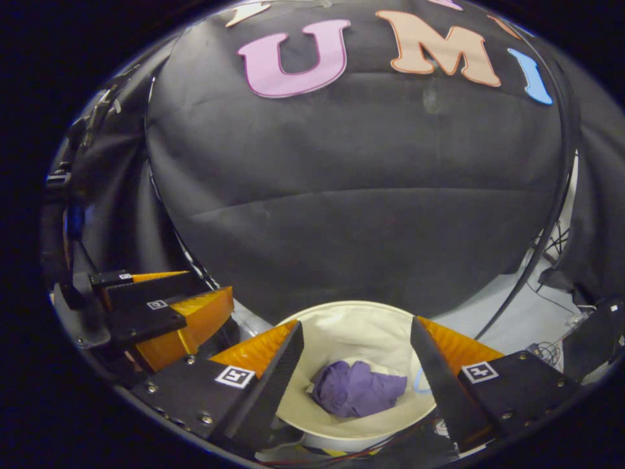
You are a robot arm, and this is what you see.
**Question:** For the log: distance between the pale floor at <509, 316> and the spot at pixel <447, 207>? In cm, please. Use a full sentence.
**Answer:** The estimated distance from the spot at pixel <447, 207> to the pale floor at <509, 316> is 78.0 cm.

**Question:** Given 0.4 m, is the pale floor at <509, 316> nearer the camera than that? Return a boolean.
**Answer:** False

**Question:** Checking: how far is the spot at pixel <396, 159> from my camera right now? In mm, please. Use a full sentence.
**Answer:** The spot at pixel <396, 159> sits 420 mm from the camera.

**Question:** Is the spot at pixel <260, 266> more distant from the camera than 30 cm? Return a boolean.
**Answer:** True

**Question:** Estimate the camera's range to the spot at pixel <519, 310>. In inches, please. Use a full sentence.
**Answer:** In this image, the depth of the spot at pixel <519, 310> is roughly 22.0 in.

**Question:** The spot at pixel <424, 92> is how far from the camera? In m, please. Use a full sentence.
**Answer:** The spot at pixel <424, 92> lies at roughly 0.322 m from the camera.

